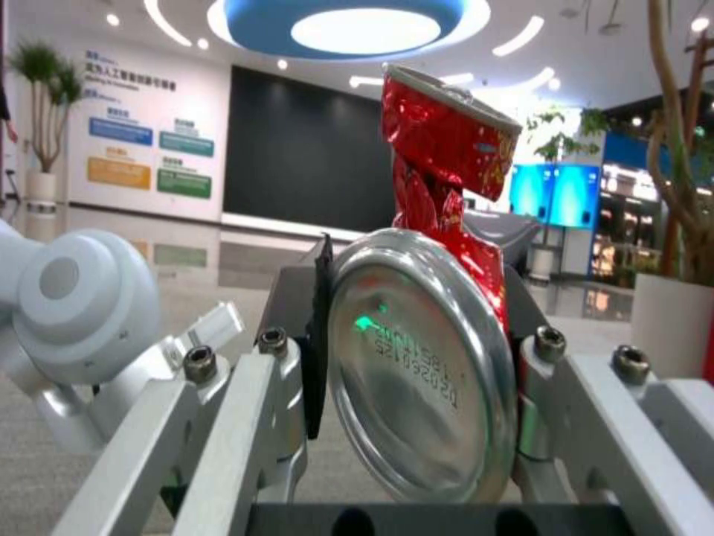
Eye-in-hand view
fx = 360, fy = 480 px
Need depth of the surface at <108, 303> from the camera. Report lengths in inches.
10.3 in or so.

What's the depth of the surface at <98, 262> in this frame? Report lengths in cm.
About 26.1 cm from the camera.

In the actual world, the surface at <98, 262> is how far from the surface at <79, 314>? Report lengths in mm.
~30 mm

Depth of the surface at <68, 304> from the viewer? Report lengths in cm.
25.6 cm, roughly.

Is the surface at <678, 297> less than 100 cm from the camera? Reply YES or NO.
NO

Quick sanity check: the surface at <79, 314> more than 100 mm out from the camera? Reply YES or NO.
YES

